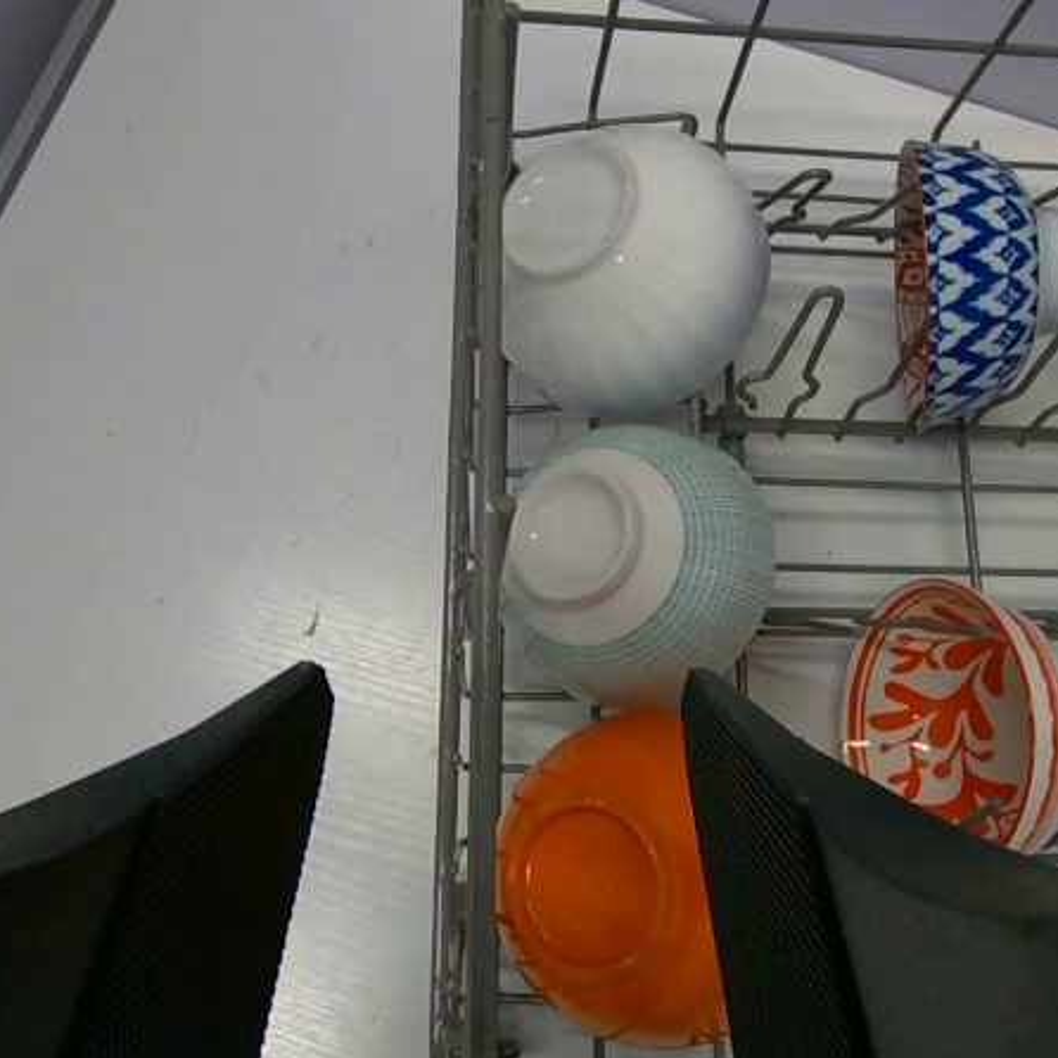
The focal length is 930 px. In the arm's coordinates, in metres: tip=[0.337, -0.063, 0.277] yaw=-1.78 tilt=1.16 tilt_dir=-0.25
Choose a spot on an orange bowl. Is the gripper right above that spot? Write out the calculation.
Orange bowl: at (603, 890)
Going straight down, the gripper lands at: (474, 779)
Gap right in the picture ≈ 0.039 m
Gap up in the picture ≈ -0.040 m
Picture right, in the arm's axes = (cos(yaw), sin(yaw)) = (cos(-1.78), sin(-1.78)) = (-0.208, -0.978)
Picture up, in the arm's axes = (-sin(yaw), cos(yaw)) = (0.978, -0.208)
Move = gap right * picture right + gap up * picture up = 0.039 * (-0.208, -0.978) + (-0.040) * (0.978, -0.208) = (-0.047, -0.030) m
Goal = tip + move = (0.337, -0.063) + (-0.047, -0.030) = (0.290, -0.093) m
Length of the move = sqrt((-0.047)^2 + (-0.030)^2) = 0.056 m
Lined up (within 0.02 m)? 0.056 >= 0.02, so no
